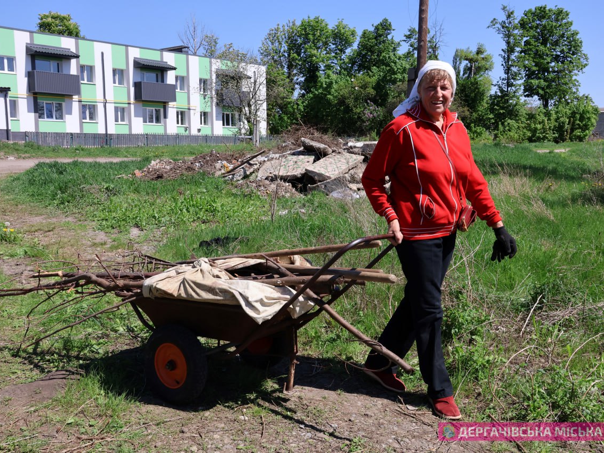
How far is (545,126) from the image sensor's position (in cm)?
4558

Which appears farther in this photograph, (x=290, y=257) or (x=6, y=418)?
(x=290, y=257)

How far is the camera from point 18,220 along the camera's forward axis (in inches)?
384

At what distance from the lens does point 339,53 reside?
6369cm

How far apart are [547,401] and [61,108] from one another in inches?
1744

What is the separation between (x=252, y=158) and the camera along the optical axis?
14.4m

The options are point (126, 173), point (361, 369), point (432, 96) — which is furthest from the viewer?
point (126, 173)

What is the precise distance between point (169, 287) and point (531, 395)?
7.58 ft

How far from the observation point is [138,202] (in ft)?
34.5

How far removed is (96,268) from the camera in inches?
231

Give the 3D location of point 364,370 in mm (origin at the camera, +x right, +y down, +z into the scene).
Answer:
(429, 985, 3793)

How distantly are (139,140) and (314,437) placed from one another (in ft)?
131

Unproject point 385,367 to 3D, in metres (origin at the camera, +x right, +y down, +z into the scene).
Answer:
(0.56, 0.94, 3.68)

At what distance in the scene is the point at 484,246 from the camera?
6066 mm

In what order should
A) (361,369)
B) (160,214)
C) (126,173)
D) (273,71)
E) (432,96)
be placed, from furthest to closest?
(273,71) → (126,173) → (160,214) → (361,369) → (432,96)

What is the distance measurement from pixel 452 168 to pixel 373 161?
47 cm

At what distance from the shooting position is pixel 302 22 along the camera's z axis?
6296 cm

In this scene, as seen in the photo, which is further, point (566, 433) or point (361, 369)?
point (361, 369)

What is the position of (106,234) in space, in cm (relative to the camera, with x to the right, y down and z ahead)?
(-298, 12, 854)

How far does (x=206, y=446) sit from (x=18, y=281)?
13.1ft

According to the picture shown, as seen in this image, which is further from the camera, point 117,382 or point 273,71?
point 273,71

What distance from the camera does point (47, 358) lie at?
4.23 meters

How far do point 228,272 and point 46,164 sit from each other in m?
13.9
